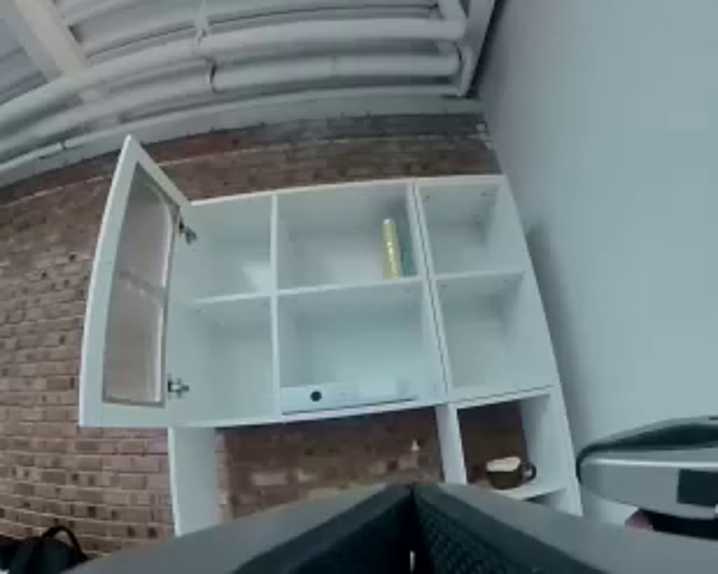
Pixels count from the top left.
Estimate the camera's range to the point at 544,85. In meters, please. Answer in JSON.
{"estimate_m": 1.045}
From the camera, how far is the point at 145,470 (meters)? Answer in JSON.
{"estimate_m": 1.126}
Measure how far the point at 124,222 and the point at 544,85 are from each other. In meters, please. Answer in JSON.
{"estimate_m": 1.343}
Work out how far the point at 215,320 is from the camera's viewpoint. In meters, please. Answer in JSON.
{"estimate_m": 1.118}
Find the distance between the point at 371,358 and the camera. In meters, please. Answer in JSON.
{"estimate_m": 1.129}
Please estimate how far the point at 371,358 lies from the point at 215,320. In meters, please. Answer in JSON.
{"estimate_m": 0.521}
